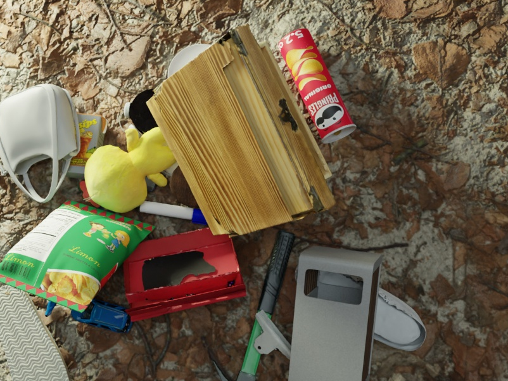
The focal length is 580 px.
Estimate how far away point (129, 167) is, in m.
1.050
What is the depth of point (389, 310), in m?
1.006
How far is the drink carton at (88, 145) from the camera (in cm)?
116.6
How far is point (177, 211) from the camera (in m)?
1.122
